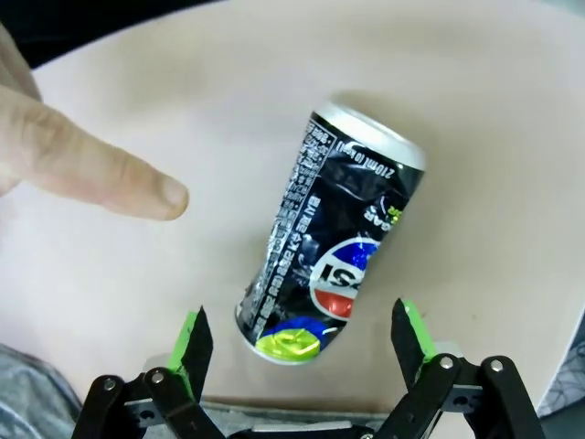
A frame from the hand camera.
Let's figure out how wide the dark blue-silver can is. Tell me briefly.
Close to 0.042 metres.
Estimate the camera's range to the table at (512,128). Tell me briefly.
Approximately 0.138 metres.
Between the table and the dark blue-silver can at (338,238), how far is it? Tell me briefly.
It's about 0.108 metres.
